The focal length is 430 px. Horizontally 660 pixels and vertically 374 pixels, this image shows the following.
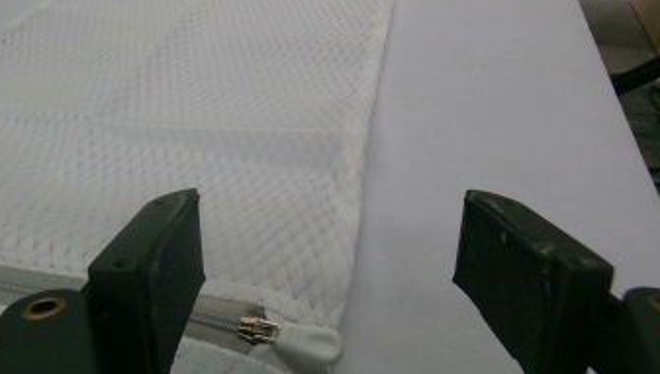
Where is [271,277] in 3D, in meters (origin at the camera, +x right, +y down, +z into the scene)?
(-0.024, 0.036, 0.168)

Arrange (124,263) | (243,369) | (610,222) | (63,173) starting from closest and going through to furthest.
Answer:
(124,263) < (243,369) < (610,222) < (63,173)

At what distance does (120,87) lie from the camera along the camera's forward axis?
264 mm

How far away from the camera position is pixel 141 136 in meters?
0.232

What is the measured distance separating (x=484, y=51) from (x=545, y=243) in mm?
228

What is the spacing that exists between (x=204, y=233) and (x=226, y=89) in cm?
11.1

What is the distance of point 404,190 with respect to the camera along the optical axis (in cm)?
19.8

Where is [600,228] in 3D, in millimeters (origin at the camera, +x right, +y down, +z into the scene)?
(112, 17, 181)

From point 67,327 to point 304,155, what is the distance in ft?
0.535

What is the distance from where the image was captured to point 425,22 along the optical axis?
0.307 metres

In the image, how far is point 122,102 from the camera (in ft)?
0.829

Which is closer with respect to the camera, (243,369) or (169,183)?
(243,369)

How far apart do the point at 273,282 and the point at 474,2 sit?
269 millimetres

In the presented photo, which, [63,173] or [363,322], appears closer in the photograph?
[363,322]

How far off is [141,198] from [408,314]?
0.438ft

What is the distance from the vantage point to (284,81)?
263mm

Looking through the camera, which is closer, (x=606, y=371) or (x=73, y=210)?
(x=606, y=371)

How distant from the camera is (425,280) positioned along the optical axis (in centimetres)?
16.6

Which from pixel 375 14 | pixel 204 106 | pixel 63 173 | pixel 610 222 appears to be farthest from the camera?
pixel 375 14

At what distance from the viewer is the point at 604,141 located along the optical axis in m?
0.218

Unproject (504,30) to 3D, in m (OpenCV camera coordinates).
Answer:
(0.116, -0.105, 0.296)

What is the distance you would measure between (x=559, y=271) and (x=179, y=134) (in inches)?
8.03

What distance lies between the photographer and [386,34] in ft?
0.974
